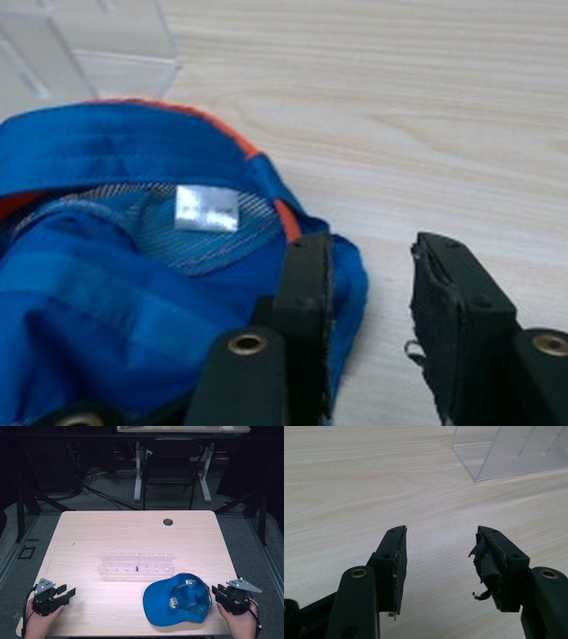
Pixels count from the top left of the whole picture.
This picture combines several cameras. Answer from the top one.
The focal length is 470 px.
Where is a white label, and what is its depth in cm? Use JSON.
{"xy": [207, 209], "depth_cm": 19.2}
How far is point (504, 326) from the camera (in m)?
0.074
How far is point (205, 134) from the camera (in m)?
0.175
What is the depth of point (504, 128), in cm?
21.8
